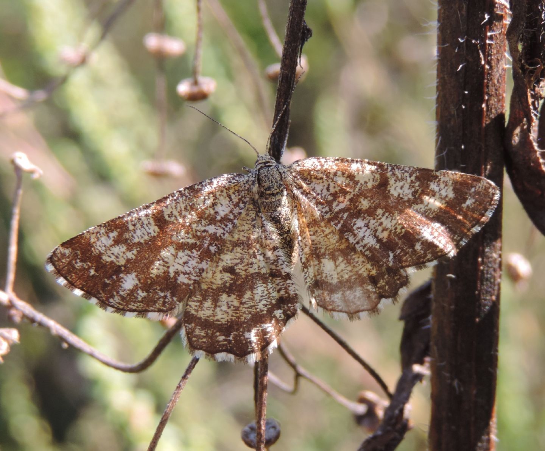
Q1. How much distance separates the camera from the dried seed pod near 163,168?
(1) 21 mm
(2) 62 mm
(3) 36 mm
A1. (2) 62 mm

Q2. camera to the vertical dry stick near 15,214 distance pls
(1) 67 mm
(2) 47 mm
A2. (2) 47 mm

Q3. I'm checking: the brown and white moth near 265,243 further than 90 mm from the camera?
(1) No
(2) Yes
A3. (1) No

